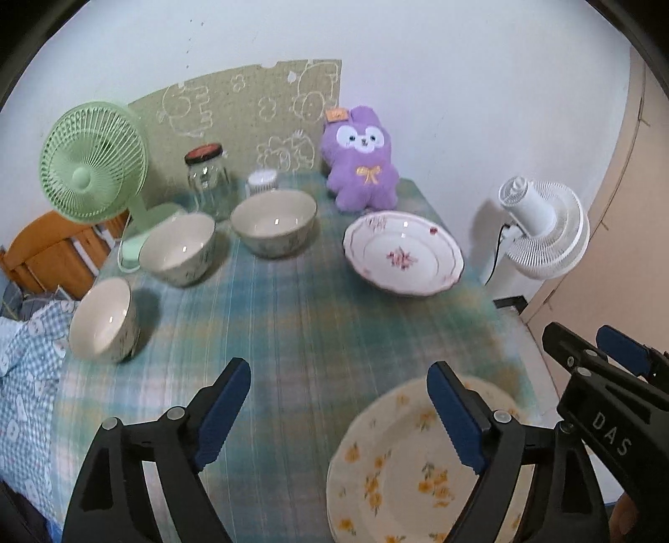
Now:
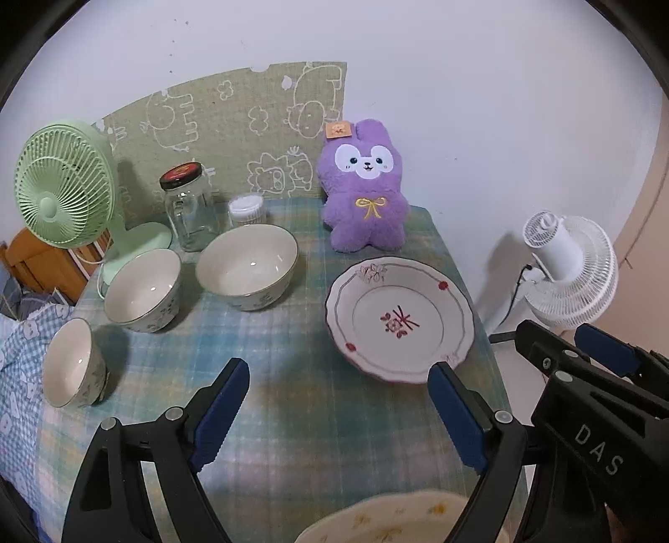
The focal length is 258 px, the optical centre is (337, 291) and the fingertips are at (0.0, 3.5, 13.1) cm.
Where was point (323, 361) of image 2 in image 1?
[344, 290]
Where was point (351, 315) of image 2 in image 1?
[363, 253]
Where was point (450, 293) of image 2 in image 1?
[440, 235]
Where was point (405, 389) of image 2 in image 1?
[414, 307]
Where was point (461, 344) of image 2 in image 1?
[454, 270]
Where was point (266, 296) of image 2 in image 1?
[294, 238]
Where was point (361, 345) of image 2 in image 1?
[374, 272]
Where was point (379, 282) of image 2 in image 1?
[382, 230]
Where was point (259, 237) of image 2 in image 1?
[279, 199]
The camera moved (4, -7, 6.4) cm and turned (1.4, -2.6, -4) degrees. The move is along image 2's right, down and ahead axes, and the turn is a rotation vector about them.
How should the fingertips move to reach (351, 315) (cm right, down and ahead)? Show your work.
Match in image 1: (363, 253)
Lens distortion: small
Corrected for the turn = (363, 253) rotated by (-1.4, 2.6, 4) degrees = (377, 262)
Parallax in y = 262 − 315 = -53 px
Pixels from centre = 262 − 291 = -29 px
Depth = (focal length × move down − pixels from centre × move ahead) ÷ parallax = (258 × (-7) − (-29) × 6.4) ÷ (-53) = (-1806 − (-185.6)) ÷ (-53) = -1620.4 ÷ (-53) = 30.6 cm
Right of the camera = (x − centre x) × depth ÷ focal length = (351 − 337) × 30.6 ÷ 258 = 1.7 cm
Down from the camera = (y − centre y) × depth ÷ focal length = (315 − 291) × 30.6 ÷ 258 = 2.8 cm
Offset = (right, down, depth) − fingertips = (1.7, 2.8, 30.6) − (0.0, 3.5, 13.1) = (1.7, -0.7, 17.5) cm
Between the fingers? no
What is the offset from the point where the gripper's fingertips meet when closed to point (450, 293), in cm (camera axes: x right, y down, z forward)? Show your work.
Match in image 1: (440, 235)
Lens distortion: too large to triangulate
Estimated depth ≈ 31.1 cm
Right of the camera ≈ 14.7 cm
Down from the camera ≈ 0.3 cm
Offset = (right, down, depth) − fingertips = (14.7, 0.3, 31.1) − (0.0, 3.5, 13.1) = (14.7, -3.2, 18.0) cm
Between the fingers? no
